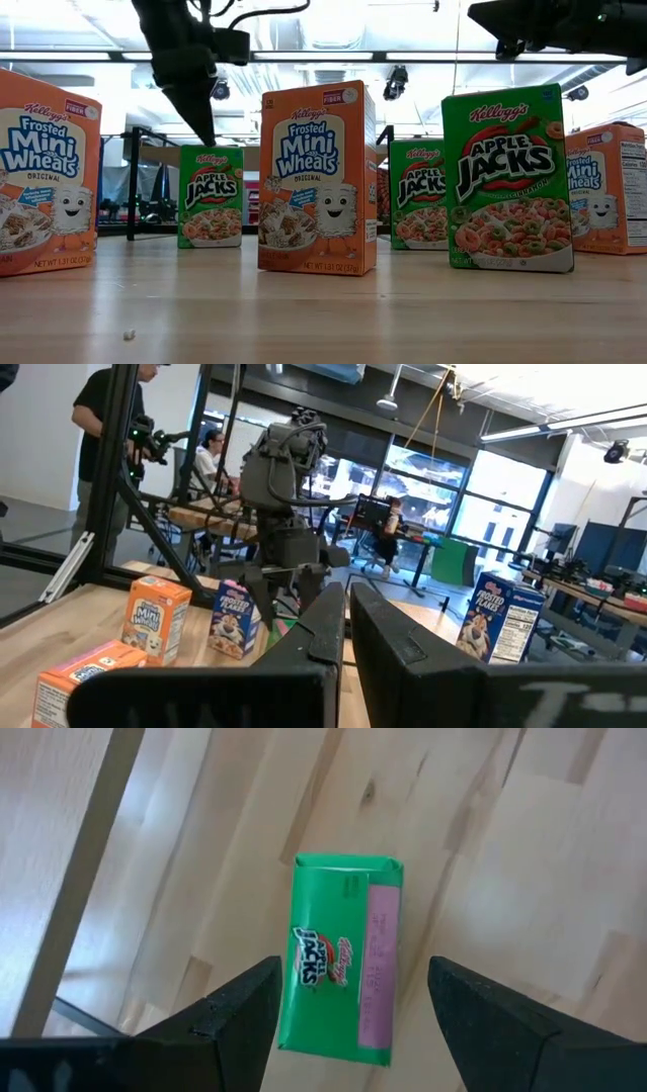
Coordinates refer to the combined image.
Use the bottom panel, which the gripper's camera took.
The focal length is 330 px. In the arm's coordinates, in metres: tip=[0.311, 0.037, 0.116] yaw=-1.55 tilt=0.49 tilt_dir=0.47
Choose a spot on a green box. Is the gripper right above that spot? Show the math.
Green box: at (343, 968)
Where the gripper would land: (356, 969)
Error right in the picture ≈ -0.005 m
Error up in the picture ≈ 0.000 m
Picture right, in the arm's axes = (cos(yaw), sin(yaw)) = (cos(-1.55), sin(-1.55)) = (0.021, -1.000)
Picture up, in the arm's axes = (-sin(yaw), cos(yaw)) = (1.000, 0.021)
Move = error right × picture right + error up × picture up = -0.005 × (0.021, -1.000) + 0.000 × (1.000, 0.021) = (0.000, 0.005) m
Goal = tip + move = (0.311, 0.037) + (0.000, 0.005) = (0.311, 0.042) m
Length of the move = √(0.000² + 0.005²) = 0.005 m
Lined up (within 0.02 m)? 0.005 < 0.02, so yes
